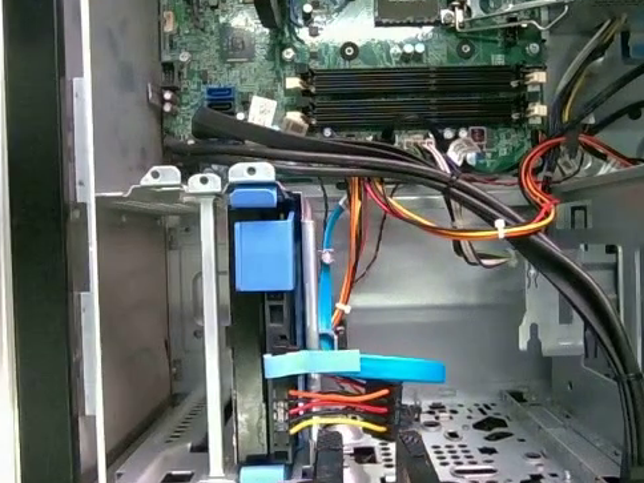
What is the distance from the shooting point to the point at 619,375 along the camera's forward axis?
0.216m

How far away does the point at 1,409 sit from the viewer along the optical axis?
1.195ft

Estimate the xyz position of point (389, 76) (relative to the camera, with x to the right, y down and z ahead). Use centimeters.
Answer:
(4.2, -10.4, 33.0)

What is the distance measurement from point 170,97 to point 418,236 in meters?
0.183

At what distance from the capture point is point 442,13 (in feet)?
1.094

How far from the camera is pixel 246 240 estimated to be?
198 millimetres

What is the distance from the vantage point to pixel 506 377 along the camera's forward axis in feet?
1.151

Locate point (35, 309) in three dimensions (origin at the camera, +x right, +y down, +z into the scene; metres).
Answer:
(-0.099, 0.023, 0.183)

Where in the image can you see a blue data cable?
(354, 367)

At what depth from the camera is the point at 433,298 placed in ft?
1.159

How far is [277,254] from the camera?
198 millimetres

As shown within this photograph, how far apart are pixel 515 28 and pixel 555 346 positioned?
196 millimetres

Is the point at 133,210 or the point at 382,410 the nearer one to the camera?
the point at 382,410

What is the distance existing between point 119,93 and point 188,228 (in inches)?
4.12

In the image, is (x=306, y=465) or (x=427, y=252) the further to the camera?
(x=427, y=252)

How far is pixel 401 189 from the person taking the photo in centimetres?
35.4

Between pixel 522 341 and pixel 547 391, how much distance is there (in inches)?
3.10

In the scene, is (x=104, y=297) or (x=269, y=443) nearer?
(x=269, y=443)
